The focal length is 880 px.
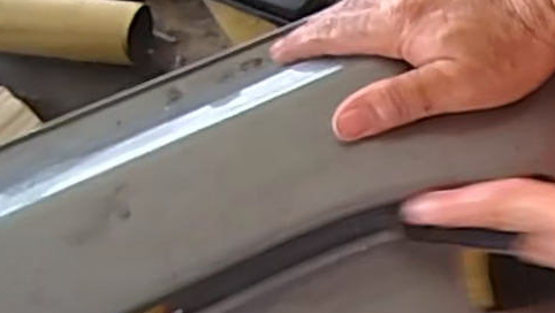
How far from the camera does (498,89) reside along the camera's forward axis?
41.2 centimetres

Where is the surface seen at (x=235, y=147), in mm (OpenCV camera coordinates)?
(-20, -5, 431)

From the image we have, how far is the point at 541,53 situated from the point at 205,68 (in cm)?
22.2

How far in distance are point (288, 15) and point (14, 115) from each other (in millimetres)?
196

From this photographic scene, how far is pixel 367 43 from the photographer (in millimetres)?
447

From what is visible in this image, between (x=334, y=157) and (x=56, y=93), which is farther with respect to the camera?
(x=56, y=93)

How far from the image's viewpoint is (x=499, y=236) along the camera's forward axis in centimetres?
39.6

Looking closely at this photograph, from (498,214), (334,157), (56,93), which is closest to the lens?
(498,214)

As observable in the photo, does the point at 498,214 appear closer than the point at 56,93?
Yes

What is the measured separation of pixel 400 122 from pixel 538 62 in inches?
2.86

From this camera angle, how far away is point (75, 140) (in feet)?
1.760

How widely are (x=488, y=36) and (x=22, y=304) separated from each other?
0.245 metres

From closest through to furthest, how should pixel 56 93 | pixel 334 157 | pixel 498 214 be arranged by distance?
pixel 498 214 < pixel 334 157 < pixel 56 93

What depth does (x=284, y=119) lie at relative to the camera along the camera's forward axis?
43.8cm

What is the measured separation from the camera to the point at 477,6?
41.5 centimetres

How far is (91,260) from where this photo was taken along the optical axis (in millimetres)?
422

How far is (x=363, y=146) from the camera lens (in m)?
0.429

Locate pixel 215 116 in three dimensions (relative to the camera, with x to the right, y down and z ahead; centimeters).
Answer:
(-3.0, -2.0, 45.0)

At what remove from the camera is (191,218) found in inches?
16.61

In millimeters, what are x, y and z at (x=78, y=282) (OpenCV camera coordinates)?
(-88, 56, 421)

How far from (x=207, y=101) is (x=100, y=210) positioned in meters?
0.083

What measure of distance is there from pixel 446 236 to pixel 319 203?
6.2 centimetres
